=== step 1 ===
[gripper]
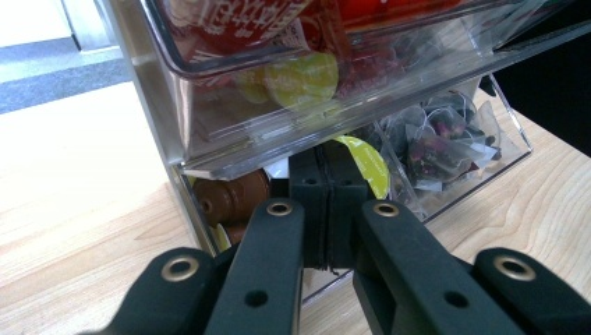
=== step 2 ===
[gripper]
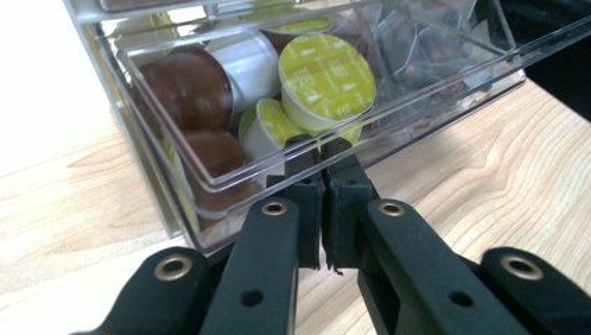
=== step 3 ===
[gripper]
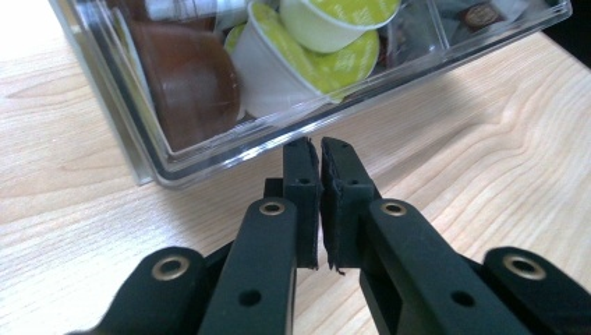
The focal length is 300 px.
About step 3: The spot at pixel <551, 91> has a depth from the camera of 29.4 centimetres.
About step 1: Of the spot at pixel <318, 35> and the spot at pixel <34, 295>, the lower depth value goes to the spot at pixel <318, 35>.
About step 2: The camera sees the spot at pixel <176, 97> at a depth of 14.2 centimetres.
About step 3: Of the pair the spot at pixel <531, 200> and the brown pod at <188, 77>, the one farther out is the spot at pixel <531, 200>.
